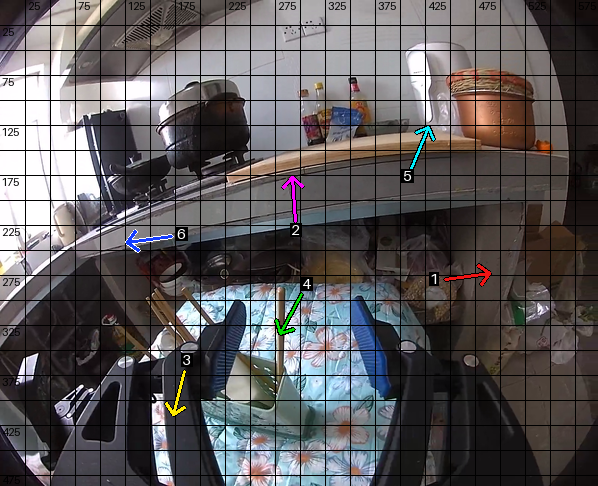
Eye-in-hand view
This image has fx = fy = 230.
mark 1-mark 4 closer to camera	Mark 4
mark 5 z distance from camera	51 cm
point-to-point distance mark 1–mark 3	61 cm
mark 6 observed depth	55 cm
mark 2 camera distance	36 cm
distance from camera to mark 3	4 cm
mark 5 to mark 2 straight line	47 cm
